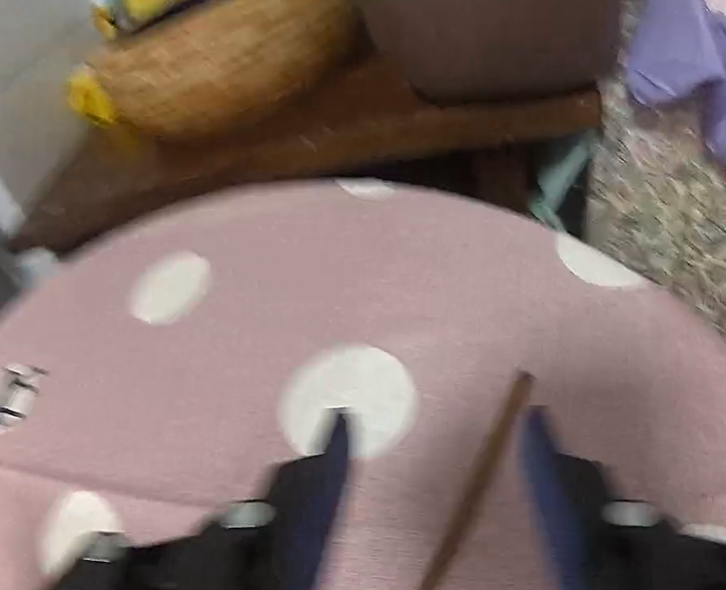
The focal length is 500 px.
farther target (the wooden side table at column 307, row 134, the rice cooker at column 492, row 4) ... wooden side table
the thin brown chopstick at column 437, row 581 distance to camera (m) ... 0.18
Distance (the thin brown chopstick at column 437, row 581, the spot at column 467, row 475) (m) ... 0.05
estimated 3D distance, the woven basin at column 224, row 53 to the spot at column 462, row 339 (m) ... 0.36
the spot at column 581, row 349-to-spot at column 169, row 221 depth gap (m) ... 0.20
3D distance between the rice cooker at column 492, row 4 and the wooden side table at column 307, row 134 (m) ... 0.21
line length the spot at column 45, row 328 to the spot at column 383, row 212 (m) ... 0.32
